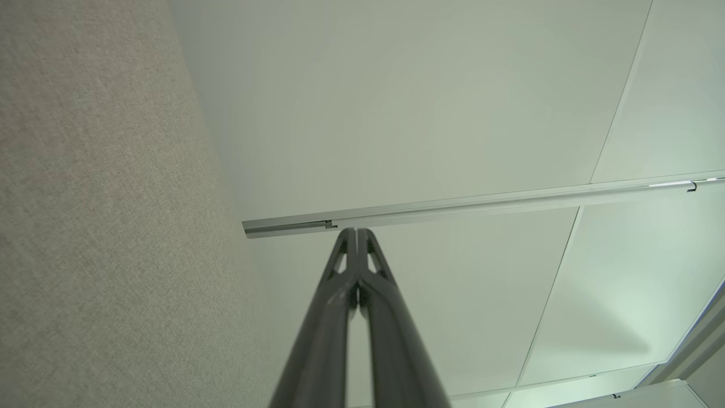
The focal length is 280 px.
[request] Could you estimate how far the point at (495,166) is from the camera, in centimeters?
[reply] 76.1
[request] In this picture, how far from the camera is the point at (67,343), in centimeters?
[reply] 14.3
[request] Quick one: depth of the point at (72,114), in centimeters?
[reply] 16.3
